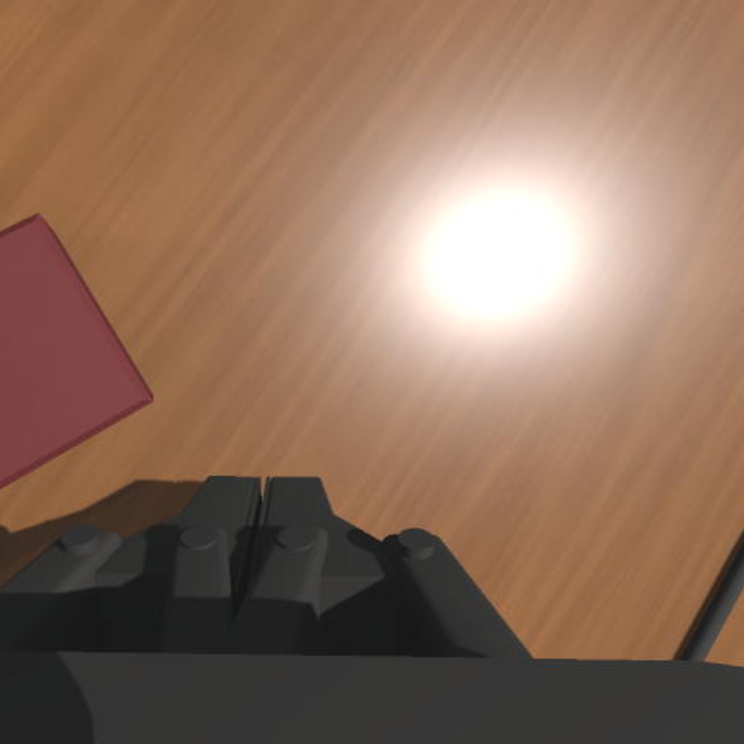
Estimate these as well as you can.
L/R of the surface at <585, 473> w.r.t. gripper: right
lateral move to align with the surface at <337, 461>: right 1.2 centimeters
